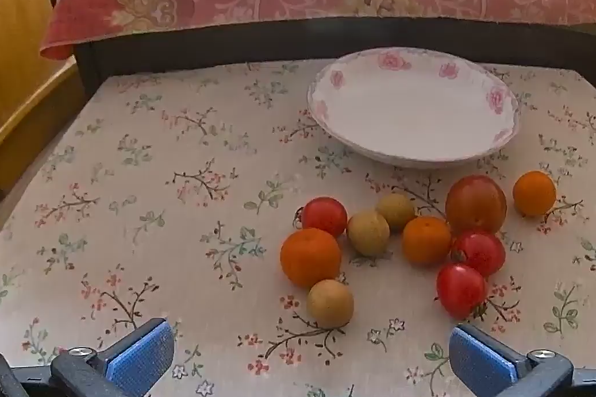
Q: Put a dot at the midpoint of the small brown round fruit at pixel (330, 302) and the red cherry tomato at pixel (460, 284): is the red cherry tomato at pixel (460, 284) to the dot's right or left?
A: right
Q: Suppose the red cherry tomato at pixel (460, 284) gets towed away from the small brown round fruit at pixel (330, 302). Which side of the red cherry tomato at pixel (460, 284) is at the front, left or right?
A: right
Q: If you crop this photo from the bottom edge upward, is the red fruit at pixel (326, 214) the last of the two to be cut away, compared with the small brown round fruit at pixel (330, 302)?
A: yes
